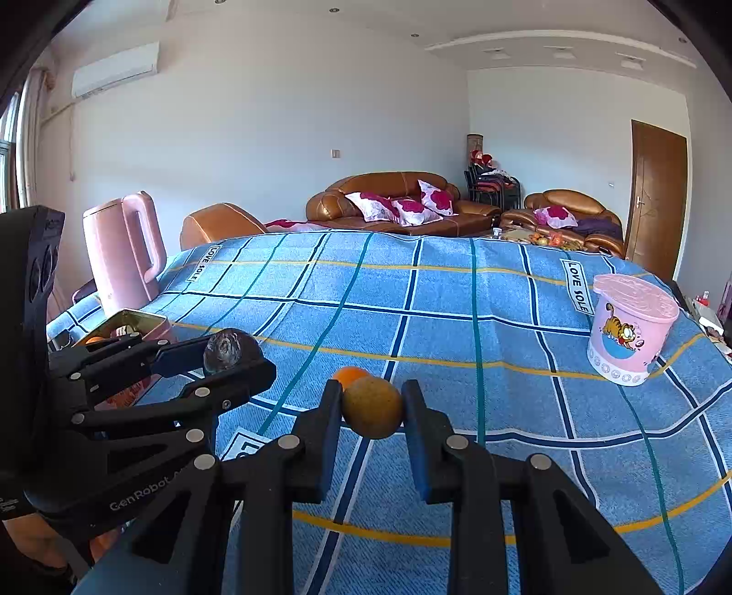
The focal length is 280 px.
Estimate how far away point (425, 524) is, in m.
0.120
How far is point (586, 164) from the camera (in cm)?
245.9
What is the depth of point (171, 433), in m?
0.075
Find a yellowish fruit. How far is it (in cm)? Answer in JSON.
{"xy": [372, 405], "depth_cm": 10.5}
